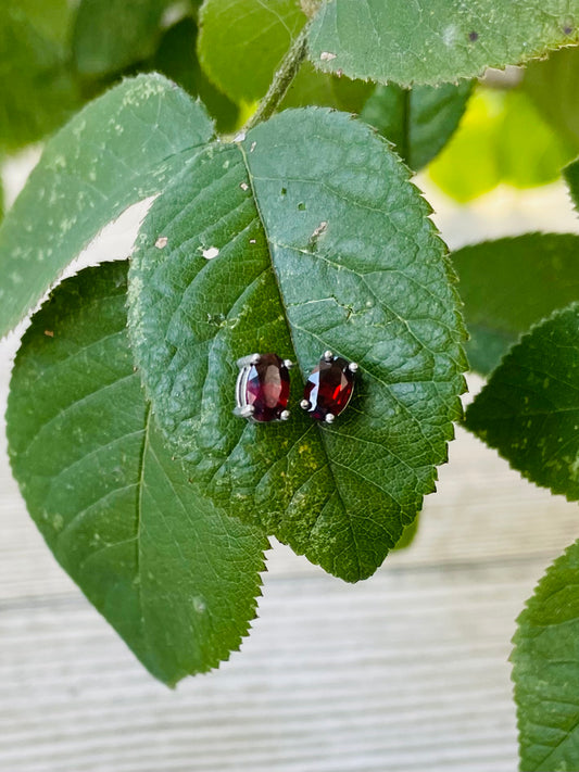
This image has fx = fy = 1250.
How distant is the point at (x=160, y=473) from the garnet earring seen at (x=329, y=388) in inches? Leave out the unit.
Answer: 1.6
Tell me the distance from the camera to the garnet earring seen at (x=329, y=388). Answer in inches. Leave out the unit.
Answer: 5.3
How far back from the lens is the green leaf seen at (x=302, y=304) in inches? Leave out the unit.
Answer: 5.5
